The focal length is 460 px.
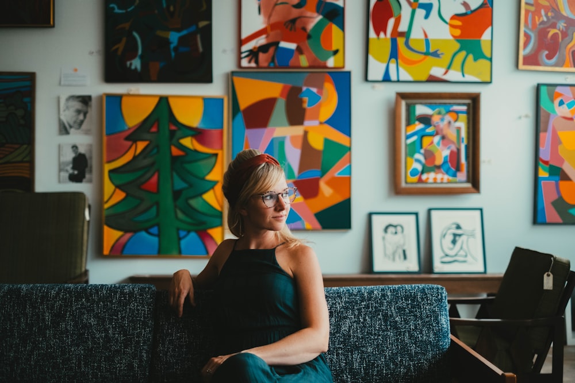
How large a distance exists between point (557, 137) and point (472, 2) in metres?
1.08

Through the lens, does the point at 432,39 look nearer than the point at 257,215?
No

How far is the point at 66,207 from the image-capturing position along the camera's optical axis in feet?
9.29

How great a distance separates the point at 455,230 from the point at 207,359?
6.57 ft

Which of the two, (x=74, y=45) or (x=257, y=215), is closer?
(x=257, y=215)

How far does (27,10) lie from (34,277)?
1743 millimetres

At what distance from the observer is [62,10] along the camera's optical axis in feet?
10.0

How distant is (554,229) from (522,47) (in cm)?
126

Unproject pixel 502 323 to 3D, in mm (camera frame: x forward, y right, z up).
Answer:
(2205, 1038, -638)

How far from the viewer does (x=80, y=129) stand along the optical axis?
120 inches

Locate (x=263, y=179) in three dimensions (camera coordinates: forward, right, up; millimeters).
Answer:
(1635, -85, 43)

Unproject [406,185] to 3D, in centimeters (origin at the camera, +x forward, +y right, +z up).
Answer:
(307, 80, 4)

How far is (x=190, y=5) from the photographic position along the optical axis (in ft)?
9.88

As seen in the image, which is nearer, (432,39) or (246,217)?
(246,217)

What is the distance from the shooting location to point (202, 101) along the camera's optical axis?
3033 millimetres

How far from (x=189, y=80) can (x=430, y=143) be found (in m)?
1.66

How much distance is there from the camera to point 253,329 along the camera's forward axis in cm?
160

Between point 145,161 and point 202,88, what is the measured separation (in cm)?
62

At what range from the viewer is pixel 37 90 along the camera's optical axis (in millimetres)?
3066

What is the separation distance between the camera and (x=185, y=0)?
3010mm

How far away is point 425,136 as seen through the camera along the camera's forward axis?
306cm
